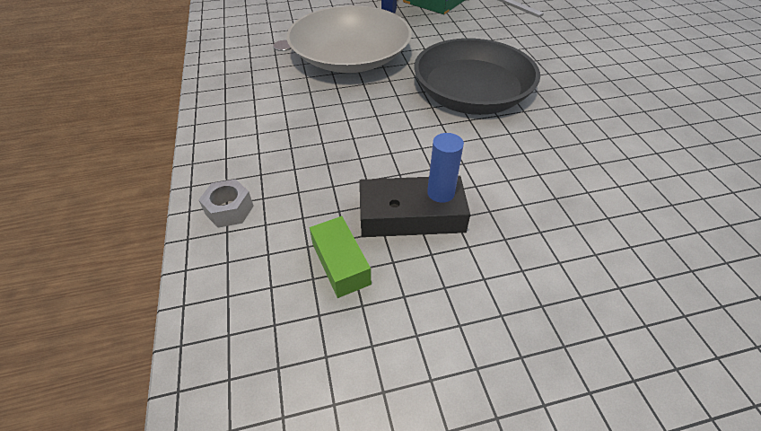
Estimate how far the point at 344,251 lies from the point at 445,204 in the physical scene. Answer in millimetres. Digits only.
83
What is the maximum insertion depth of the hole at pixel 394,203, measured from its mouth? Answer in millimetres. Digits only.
5
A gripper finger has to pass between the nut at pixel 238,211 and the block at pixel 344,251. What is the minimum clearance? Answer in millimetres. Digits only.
59
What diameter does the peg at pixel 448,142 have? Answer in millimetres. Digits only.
20
